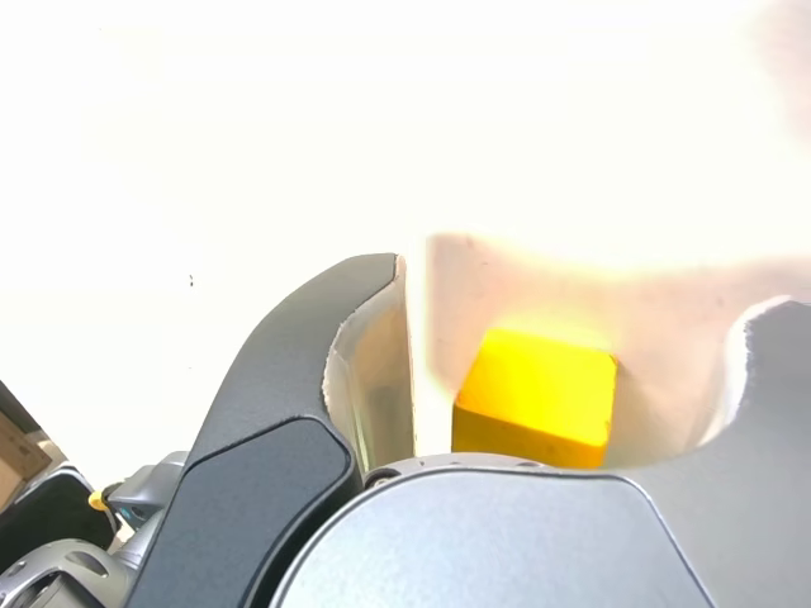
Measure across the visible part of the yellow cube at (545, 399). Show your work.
Physical size ≈ 4.0 cm
Edge pixels: (463, 387), (612, 409)
Apparent size = √((612 − 463)² + (409 − 387)²) = 151 px
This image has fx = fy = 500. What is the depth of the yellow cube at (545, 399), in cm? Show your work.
Distance = focal length × physical size / apparent size = 500 × 4.0 / 151 = 13.2 cm
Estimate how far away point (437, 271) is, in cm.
16.0
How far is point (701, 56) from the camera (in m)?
0.106
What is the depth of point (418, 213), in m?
0.153
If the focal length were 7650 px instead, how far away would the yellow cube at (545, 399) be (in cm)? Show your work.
Distance = focal length × physical size / apparent size = 7650 × 4.0 / 151 = 202.6 cm
